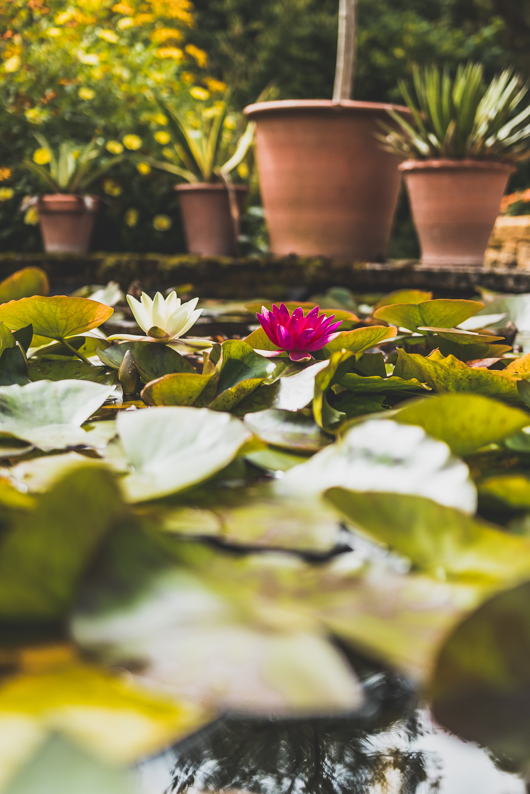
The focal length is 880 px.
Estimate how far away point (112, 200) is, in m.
3.092
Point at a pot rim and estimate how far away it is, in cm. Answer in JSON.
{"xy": [321, 107], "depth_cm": 251.9}
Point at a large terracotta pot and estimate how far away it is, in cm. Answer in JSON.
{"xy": [325, 177], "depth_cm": 257.5}
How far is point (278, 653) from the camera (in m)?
0.989
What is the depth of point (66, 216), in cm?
280.8
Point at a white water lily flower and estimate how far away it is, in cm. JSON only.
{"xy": [164, 320], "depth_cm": 131.9}
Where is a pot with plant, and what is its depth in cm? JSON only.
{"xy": [207, 177], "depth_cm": 283.9}
